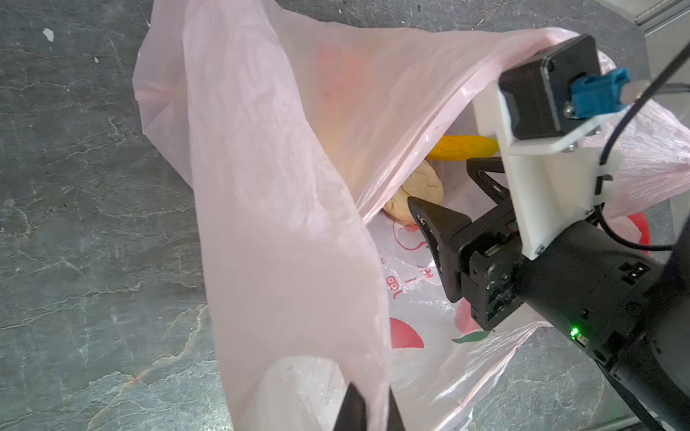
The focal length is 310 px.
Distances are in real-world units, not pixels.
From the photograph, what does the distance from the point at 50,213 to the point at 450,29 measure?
483 mm

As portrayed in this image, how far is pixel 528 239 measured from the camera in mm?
158

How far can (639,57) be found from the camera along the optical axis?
625 mm

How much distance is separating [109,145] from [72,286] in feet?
0.352

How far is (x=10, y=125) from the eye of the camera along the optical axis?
256 mm

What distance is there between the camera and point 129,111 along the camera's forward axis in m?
0.284

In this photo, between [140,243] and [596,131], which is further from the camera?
[140,243]

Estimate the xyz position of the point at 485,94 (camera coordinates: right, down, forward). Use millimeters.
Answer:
(67, -53, 144)

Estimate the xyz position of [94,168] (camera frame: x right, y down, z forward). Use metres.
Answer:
(-0.201, -0.035, 0.269)

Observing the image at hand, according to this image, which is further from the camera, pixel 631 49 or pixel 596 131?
pixel 631 49

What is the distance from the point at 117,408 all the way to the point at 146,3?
322 millimetres

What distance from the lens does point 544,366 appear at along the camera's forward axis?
403mm

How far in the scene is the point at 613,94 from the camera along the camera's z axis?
0.112 metres

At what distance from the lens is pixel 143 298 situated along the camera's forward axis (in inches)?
10.47

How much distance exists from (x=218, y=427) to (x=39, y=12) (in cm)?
34.9

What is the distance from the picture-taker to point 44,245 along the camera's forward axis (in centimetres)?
25.1

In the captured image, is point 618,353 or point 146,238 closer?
point 618,353

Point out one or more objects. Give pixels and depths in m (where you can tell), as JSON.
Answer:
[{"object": "plastic bag", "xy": [269, 198]}, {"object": "tabletop", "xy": [43, 244], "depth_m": 0.251}]
